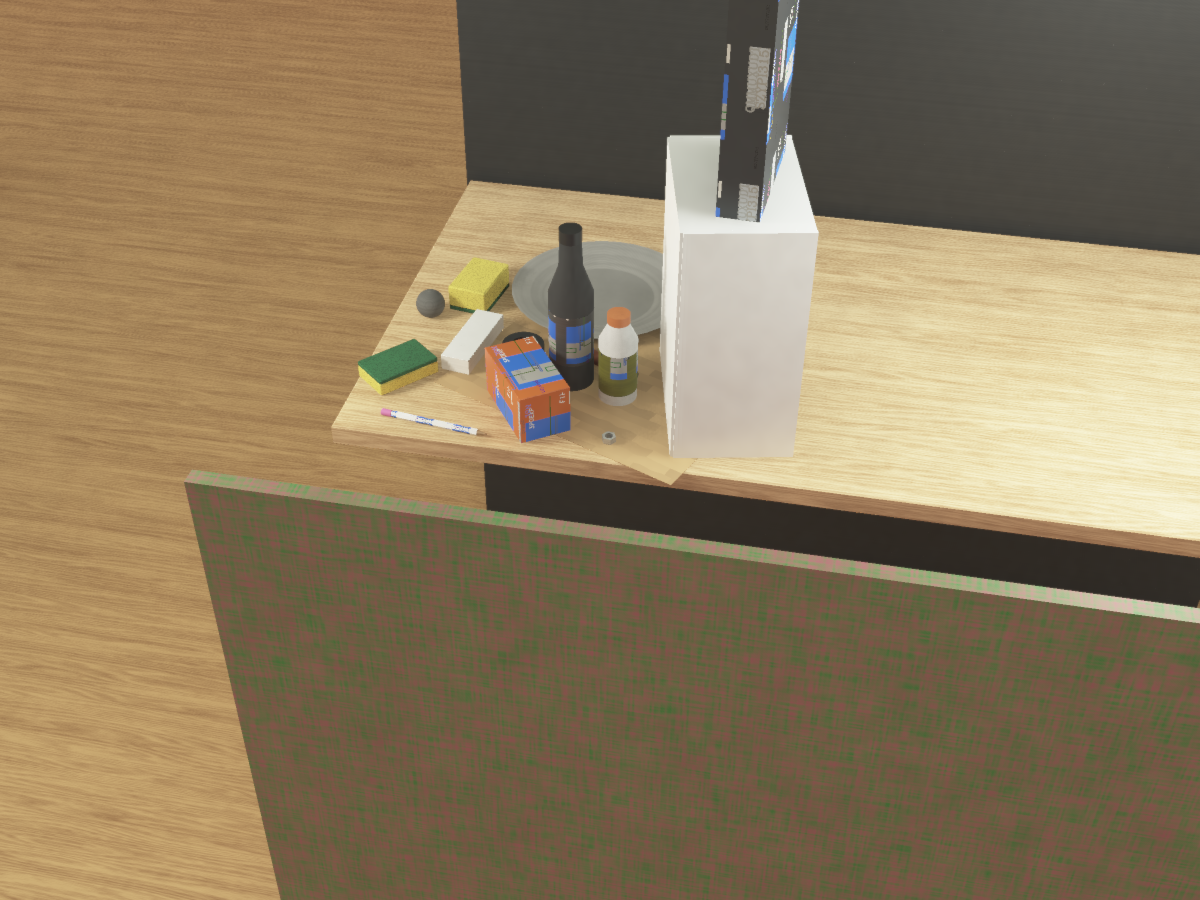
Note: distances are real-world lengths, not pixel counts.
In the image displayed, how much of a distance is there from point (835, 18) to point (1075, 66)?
351 millimetres

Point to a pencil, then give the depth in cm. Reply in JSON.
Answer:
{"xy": [431, 422], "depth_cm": 185.2}

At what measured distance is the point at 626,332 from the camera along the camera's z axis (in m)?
1.83

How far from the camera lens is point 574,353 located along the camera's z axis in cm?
187.8

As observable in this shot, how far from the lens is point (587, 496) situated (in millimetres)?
2773

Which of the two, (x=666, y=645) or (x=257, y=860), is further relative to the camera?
(x=257, y=860)

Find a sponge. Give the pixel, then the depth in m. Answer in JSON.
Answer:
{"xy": [479, 285], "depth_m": 2.050}

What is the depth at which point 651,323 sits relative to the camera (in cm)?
201.8

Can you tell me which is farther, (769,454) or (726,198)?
(769,454)

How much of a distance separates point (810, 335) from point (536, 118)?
606 millimetres

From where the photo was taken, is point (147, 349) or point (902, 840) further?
point (147, 349)

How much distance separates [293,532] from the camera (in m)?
1.48

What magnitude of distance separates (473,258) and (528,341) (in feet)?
0.91

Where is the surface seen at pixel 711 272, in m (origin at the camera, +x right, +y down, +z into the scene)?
(0.127, -0.202, 1.637)

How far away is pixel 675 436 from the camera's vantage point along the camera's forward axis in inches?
70.31

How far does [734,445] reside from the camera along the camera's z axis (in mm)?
1797

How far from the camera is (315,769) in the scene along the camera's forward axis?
173.1 centimetres

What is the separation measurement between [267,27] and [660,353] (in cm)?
323.0

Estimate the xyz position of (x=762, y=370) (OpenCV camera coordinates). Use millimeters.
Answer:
(195, -95, 1725)
